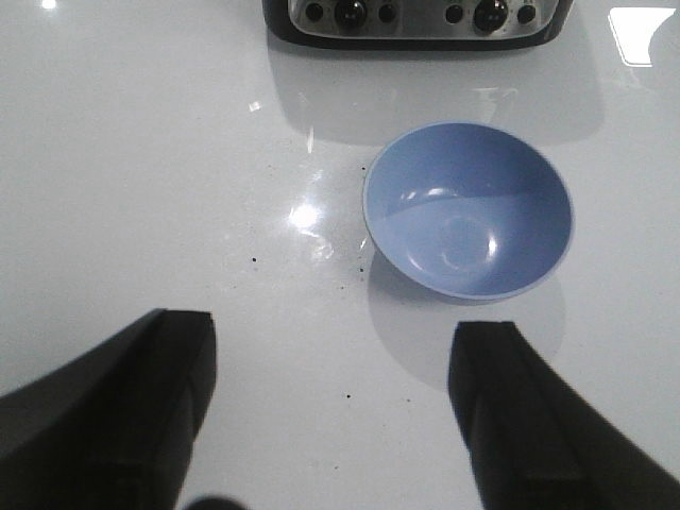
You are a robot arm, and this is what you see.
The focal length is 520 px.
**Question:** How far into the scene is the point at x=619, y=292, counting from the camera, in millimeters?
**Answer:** 368 millimeters

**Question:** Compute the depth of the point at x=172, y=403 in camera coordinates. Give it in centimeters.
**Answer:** 8.5 centimeters

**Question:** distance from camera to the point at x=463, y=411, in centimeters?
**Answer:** 9.8 centimeters

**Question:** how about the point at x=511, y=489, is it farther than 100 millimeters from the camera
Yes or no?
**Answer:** No

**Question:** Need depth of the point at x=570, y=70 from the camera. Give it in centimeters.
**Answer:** 47.1 centimeters

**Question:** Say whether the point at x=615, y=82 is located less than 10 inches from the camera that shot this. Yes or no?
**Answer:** No

